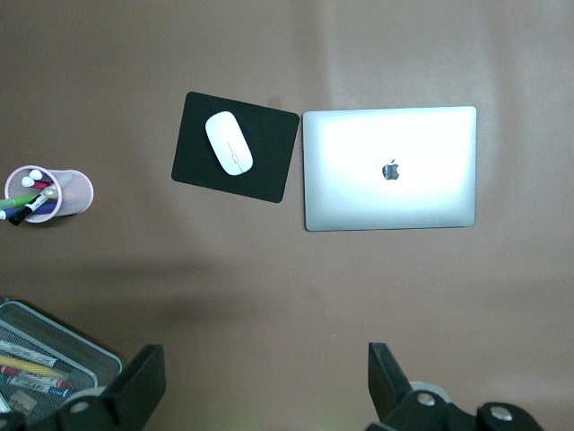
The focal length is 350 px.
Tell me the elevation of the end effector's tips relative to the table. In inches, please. 18.8 inches
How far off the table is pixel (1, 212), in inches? 5.0 inches
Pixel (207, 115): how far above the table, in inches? 0.0 inches
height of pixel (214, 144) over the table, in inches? 0.9 inches
